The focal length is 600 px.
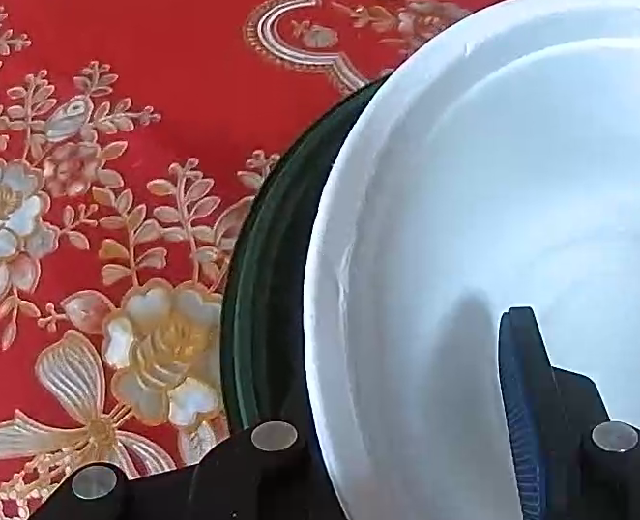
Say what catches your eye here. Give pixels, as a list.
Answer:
- dark green plate (264, 269)

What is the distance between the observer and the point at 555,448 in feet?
0.258

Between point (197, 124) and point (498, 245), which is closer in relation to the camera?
point (498, 245)

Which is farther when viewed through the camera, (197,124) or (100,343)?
(197,124)

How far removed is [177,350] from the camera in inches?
7.76

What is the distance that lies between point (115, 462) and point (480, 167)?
0.470 feet

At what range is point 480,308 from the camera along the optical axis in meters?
0.132

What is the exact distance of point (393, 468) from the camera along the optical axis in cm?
8.1

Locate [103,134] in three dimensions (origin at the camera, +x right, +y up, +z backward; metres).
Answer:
(-0.094, 0.050, -0.242)

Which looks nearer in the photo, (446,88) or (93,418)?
(446,88)

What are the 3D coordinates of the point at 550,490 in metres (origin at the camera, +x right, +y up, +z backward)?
(0.030, -0.032, -0.073)

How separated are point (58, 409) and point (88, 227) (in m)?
0.071

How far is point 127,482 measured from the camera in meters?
0.080

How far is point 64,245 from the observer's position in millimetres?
216

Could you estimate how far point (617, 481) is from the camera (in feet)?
0.227

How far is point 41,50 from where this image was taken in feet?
0.880

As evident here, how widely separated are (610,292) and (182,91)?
19.6 cm

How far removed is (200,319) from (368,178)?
12.1 cm
